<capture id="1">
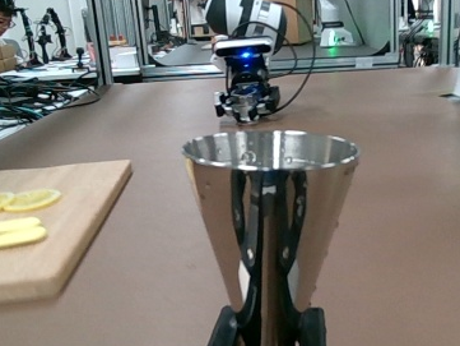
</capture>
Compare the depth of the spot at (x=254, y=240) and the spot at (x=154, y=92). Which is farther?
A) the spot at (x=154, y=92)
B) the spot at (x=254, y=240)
A
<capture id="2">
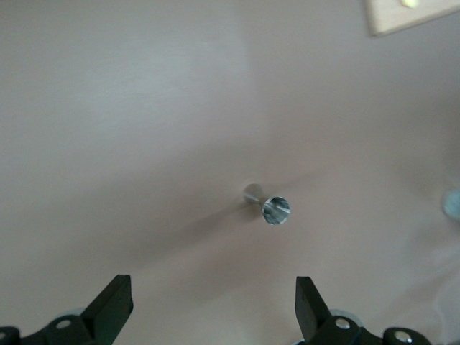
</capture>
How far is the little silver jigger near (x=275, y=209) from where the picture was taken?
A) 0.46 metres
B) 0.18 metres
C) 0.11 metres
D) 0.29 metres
A
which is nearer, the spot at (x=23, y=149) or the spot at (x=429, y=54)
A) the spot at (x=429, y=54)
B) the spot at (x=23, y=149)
B
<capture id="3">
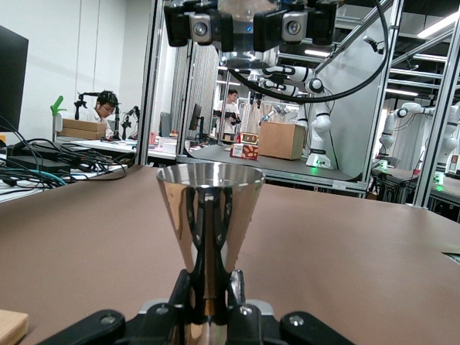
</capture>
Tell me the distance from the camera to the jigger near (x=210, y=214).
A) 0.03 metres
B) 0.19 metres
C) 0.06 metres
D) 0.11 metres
D
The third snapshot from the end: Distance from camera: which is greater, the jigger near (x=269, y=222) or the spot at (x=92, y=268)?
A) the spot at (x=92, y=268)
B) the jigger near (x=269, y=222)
A
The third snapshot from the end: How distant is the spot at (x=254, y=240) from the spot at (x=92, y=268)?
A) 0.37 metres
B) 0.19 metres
A
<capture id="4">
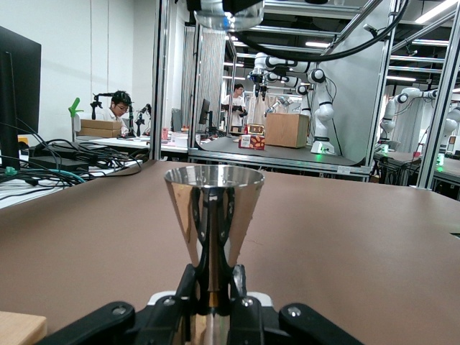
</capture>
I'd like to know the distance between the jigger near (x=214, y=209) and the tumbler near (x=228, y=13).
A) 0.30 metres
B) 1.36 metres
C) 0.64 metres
A
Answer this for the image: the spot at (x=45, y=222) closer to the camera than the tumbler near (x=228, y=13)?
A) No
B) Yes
A
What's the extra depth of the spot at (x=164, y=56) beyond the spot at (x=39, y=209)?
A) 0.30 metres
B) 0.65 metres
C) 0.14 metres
B
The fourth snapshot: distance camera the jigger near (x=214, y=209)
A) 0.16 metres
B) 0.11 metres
B
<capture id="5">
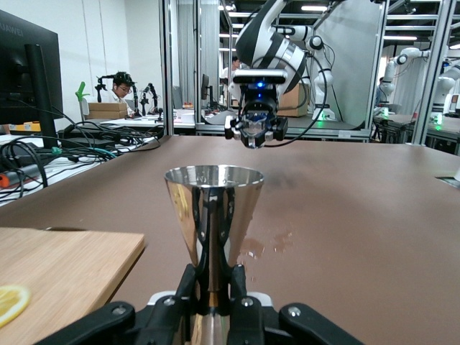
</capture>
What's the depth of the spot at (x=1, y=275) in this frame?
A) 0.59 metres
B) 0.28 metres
B
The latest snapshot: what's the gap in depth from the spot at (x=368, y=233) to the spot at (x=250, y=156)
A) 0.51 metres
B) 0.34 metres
A
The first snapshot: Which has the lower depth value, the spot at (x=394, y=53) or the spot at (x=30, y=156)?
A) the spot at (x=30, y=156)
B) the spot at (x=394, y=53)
A
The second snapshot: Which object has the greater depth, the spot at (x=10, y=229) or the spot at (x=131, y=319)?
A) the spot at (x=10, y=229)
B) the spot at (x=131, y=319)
B
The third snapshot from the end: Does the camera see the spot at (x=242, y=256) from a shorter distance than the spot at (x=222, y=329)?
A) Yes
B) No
B
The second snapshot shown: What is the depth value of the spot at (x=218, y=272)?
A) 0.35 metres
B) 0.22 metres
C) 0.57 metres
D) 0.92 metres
C
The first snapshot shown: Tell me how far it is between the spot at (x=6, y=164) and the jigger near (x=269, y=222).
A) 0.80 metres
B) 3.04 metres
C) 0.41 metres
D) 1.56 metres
A
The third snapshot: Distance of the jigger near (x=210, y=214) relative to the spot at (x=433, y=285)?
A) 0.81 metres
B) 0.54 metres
B
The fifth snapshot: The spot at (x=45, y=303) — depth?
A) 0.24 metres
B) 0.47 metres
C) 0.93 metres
A
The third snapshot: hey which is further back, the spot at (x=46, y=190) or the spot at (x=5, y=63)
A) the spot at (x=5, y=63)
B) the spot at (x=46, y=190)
A
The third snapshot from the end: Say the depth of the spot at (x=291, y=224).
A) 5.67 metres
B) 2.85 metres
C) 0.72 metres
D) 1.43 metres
C
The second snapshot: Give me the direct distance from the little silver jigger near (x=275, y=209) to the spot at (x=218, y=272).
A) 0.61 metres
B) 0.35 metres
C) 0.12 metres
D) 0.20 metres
D
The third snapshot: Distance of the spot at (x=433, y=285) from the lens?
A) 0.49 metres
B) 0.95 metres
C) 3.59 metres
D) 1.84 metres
A
